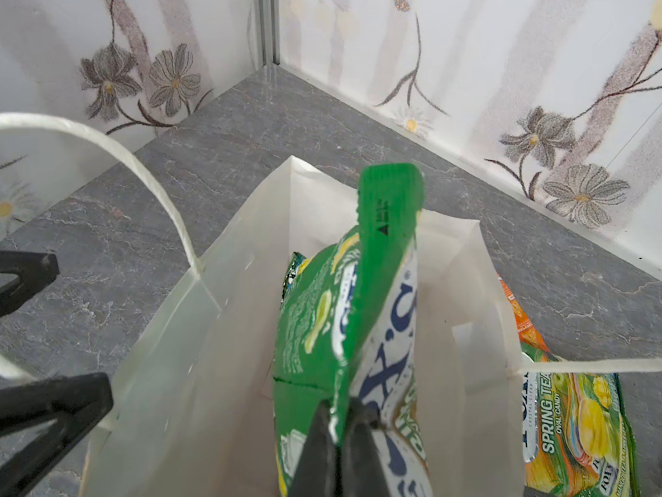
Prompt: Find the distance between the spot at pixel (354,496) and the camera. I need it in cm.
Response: Estimated at 6.4 centimetres.

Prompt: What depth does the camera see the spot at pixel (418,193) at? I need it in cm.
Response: About 10.4 centimetres.

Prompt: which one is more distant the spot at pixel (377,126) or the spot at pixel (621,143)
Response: The spot at pixel (377,126) is more distant.

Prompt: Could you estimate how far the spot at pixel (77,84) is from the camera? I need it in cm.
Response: 48.2 centimetres or so.

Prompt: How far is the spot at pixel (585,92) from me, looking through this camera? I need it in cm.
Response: Depth: 46.9 centimetres.

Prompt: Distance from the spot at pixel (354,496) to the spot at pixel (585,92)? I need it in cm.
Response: approx 56.8 centimetres

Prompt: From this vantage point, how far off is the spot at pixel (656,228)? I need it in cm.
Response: 52.7 centimetres from the camera.

